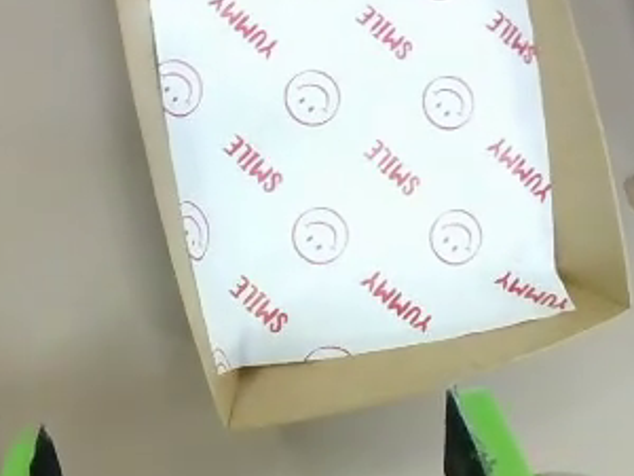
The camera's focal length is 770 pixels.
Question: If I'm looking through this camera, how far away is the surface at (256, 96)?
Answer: About 0.24 meters.

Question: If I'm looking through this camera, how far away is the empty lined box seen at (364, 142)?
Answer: About 0.24 meters.

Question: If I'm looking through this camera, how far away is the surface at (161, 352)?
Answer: About 0.24 meters.

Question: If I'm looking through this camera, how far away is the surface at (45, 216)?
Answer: About 0.23 meters.

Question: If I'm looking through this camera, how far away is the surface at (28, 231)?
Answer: About 0.23 meters.

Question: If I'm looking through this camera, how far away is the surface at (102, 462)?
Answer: About 0.23 meters.

